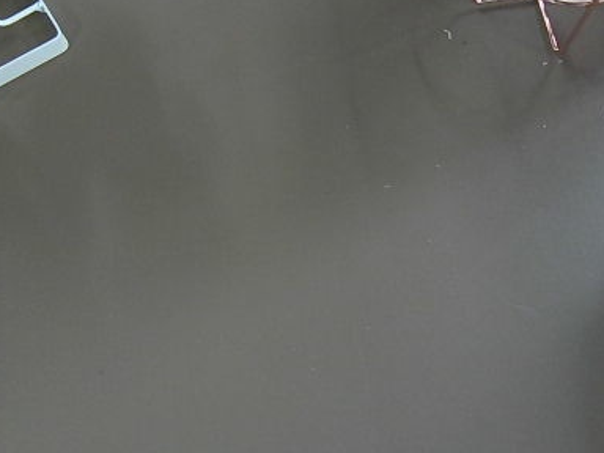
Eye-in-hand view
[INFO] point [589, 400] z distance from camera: 37.2 cm
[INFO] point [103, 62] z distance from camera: 43.2 cm
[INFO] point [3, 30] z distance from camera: 43.3 cm
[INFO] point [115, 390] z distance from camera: 38.0 cm
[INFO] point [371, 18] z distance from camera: 43.6 cm
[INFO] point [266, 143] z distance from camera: 41.5 cm
